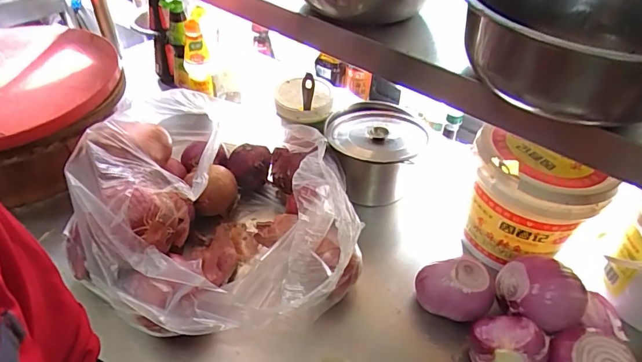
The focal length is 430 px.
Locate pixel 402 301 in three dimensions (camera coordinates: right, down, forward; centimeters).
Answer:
(11.5, 17.0, 61.1)

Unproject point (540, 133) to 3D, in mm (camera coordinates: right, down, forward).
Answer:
(242, -52, 477)

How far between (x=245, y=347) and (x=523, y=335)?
1.119ft

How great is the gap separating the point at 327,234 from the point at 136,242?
237 millimetres

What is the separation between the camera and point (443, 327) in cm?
58.9

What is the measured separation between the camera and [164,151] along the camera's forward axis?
632mm

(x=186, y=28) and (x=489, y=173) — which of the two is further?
(x=186, y=28)

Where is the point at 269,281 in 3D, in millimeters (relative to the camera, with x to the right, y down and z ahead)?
(-58, 115, 495)

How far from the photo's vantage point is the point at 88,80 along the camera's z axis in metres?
0.75

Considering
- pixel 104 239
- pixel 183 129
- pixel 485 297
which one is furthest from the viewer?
pixel 183 129

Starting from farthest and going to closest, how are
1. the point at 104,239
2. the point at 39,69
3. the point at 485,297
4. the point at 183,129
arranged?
the point at 39,69 → the point at 183,129 → the point at 485,297 → the point at 104,239

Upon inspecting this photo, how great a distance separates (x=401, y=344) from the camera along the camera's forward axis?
0.57 meters

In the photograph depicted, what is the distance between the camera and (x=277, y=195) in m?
0.72

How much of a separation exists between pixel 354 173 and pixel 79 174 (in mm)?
385

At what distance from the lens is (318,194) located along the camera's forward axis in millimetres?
559

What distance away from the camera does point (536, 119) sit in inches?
17.74

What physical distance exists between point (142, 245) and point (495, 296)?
0.45 meters

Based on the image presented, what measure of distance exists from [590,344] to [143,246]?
53.1cm

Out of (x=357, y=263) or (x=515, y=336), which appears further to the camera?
(x=357, y=263)

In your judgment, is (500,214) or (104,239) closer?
(104,239)

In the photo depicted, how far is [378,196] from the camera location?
71.5 centimetres

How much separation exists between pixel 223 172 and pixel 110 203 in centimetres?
20.4

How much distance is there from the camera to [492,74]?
48.9cm
